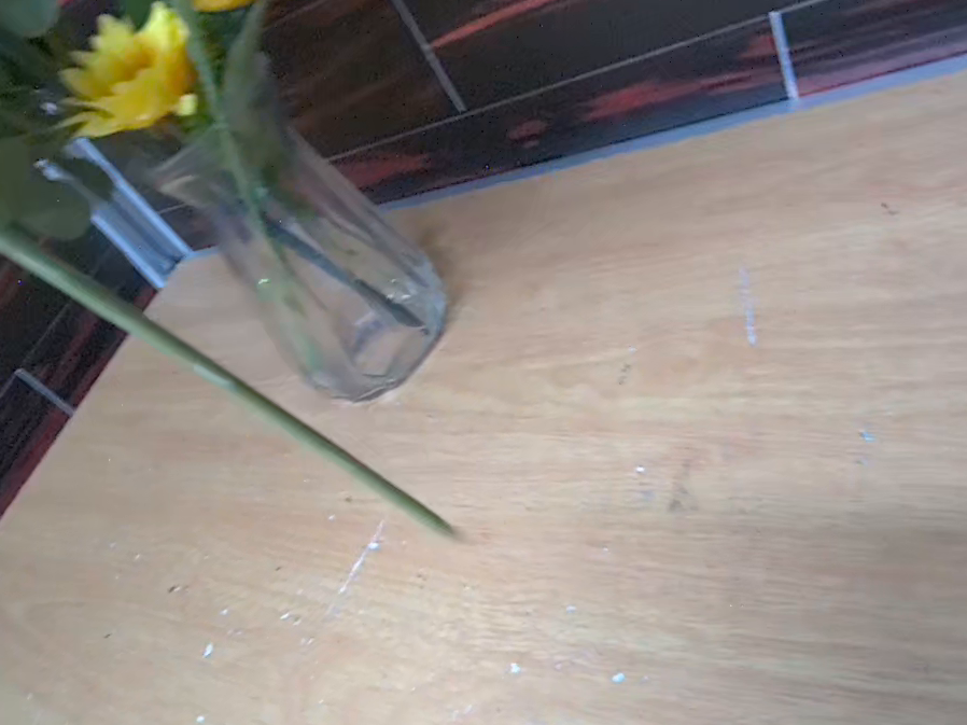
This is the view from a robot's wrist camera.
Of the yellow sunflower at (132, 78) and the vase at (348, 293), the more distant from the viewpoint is the vase.
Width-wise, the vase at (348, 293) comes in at 85 millimeters.
